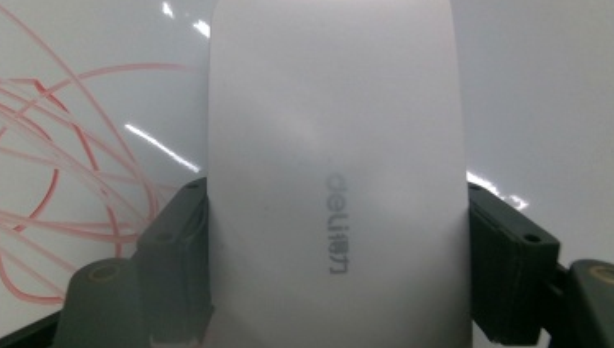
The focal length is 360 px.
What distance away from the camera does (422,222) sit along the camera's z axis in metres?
0.08

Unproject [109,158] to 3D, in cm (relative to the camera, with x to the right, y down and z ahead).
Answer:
(-6.6, -0.5, 11.6)

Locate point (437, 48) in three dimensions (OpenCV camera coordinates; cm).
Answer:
(3.1, -3.0, 8.5)

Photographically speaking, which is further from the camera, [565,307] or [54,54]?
[54,54]

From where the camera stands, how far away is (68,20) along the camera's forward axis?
0.394 feet

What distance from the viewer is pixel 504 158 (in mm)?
121

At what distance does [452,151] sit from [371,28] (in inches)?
1.35

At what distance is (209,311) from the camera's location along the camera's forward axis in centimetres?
8.0

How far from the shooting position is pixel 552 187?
0.12 metres

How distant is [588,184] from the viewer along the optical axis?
0.12 meters

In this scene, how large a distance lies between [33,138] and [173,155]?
4.9 cm

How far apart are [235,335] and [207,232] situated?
25mm

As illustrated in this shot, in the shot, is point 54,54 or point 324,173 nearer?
point 324,173

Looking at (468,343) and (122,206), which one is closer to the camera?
(468,343)

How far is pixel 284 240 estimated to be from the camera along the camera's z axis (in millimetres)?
79

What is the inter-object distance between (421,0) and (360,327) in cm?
7.7

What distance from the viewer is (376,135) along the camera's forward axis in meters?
0.08

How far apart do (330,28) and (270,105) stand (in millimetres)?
23

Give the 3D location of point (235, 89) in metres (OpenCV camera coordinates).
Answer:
(-0.017, -0.020, 0.083)

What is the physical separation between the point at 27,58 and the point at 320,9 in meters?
0.10

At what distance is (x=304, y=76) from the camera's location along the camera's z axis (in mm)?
83
